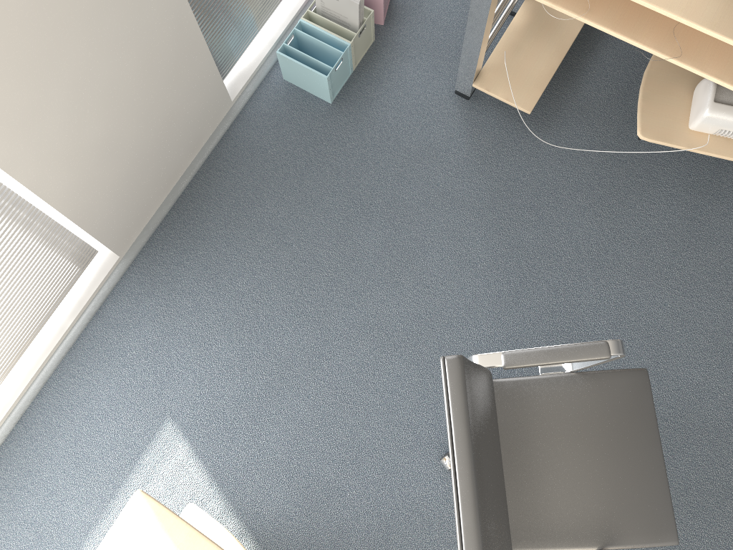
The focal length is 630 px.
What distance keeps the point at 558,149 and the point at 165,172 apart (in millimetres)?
1603

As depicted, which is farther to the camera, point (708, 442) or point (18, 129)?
point (708, 442)

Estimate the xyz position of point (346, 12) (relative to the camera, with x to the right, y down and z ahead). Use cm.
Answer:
(-8, -107, 259)

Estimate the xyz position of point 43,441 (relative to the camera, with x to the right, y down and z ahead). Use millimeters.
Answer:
(-1214, 625, 2385)

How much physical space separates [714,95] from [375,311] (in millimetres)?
1424

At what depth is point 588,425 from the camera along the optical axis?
5.94ft

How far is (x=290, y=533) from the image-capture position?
227 centimetres

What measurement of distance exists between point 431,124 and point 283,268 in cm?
88

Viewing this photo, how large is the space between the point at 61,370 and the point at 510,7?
2325mm

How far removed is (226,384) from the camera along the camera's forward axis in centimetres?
242

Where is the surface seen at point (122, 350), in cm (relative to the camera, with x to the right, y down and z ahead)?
(-95, 29, 247)

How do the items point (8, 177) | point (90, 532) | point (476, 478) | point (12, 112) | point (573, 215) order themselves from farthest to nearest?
point (573, 215)
point (90, 532)
point (8, 177)
point (12, 112)
point (476, 478)

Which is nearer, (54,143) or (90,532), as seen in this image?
(54,143)

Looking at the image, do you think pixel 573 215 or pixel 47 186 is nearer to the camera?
pixel 47 186

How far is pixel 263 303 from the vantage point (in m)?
2.50

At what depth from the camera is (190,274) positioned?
2545 mm

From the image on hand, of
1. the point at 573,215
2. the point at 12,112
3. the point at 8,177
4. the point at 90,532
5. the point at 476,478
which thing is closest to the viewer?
the point at 476,478

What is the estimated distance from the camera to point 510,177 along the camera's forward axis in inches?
103

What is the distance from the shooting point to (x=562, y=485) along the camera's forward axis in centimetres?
178

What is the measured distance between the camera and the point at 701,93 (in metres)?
2.28

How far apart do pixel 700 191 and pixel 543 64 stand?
2.68 ft

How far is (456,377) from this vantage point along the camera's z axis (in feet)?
4.47

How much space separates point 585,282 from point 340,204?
3.35ft
